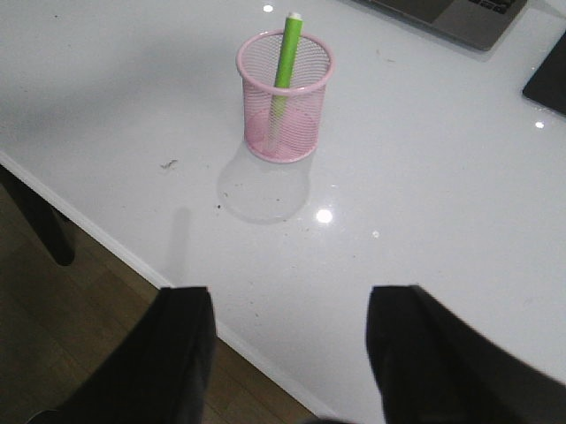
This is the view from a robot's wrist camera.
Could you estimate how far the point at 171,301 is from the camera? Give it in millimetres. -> Approx. 103 millimetres.
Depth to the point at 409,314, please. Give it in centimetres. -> Approx. 10.1 centimetres.
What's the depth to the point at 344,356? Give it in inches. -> Approx. 13.6 inches.
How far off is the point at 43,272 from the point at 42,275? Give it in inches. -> Approx. 0.3 inches.
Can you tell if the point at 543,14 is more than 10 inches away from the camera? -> Yes.
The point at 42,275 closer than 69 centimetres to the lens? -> No.
